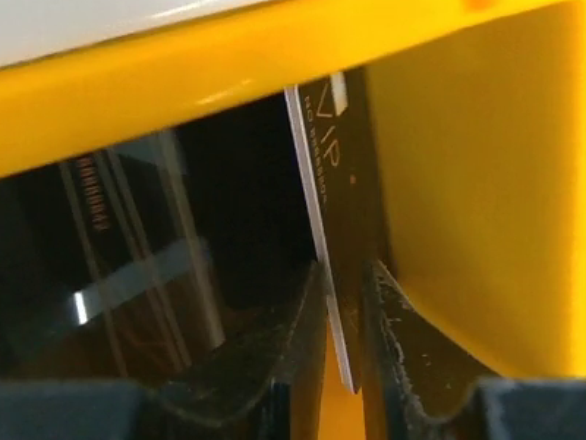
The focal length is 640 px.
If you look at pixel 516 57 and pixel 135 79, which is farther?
pixel 516 57

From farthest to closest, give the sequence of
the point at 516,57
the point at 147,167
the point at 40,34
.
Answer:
the point at 147,167, the point at 516,57, the point at 40,34

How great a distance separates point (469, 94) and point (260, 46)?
7.8 centimetres

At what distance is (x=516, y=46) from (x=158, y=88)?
0.080 meters

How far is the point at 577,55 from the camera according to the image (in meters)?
0.112

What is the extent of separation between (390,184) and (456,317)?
0.044 metres

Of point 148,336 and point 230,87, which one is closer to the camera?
point 230,87

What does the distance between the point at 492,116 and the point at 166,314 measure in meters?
0.094

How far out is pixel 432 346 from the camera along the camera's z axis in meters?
0.090

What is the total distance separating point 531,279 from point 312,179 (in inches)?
2.28

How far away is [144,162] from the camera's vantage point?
5.88 inches

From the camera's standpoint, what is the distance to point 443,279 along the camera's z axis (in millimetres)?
184

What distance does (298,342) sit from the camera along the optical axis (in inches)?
3.84

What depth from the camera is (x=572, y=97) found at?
4.61 inches

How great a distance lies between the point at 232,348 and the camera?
0.093m

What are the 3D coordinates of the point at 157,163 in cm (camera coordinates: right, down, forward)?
(-3.1, -1.3, 15.1)

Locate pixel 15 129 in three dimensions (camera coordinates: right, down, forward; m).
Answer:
(-0.030, -0.010, 0.070)

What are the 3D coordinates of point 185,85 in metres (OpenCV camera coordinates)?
(-0.013, -0.016, 0.078)

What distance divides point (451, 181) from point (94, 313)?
9.4 centimetres

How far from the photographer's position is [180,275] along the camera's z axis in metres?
0.163

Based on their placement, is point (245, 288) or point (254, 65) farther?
point (245, 288)

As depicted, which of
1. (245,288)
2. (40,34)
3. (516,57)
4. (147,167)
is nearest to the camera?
(40,34)

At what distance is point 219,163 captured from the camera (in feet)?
0.511
